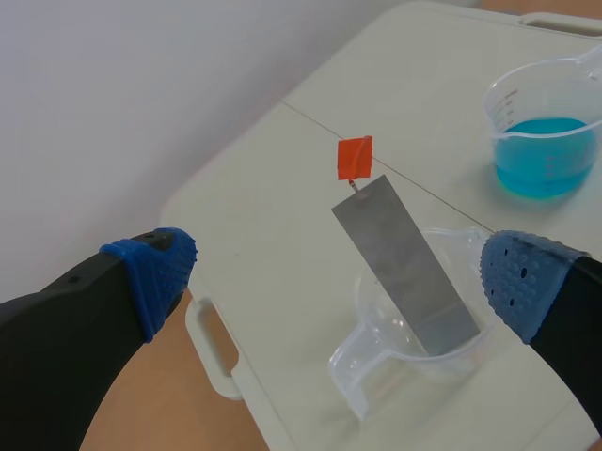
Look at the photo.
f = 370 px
> Estimate how far from the lens the spot at <239, 25> is.
Approx. 63.1 centimeters.
> Given the spot at <552, 400> and the spot at <111, 277>, return the one farther from the camera.
The spot at <552, 400>.
> Distance between the spot at <239, 25> and the spot at <93, 203> please
Approx. 40.3 centimeters.
> Work out how far the spot at <93, 203> is from the camera's viewpoint.
Approx. 65.3 centimeters.
> Where along the depth axis is the spot at <229, 377>, counting from the camera?
Approx. 37.2 centimeters.
> Depth reading at the spot at <476, 88>?
Approx. 43.0 centimeters.
> Please tell me the depth of the spot at <278, 161> as seen from the camera.
Approx. 51.1 centimeters.
> For the log: distance between the spot at <111, 277> and the spot at <278, 161>?
Approx. 44.4 centimeters.
